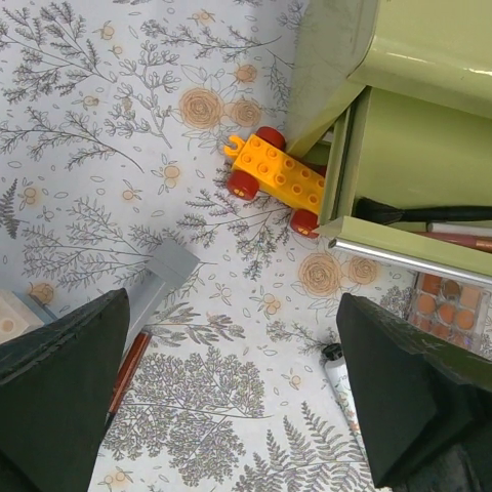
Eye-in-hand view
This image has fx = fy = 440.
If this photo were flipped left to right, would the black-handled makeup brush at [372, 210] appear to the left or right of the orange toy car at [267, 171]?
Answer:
left
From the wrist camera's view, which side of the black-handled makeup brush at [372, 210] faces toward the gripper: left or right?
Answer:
left
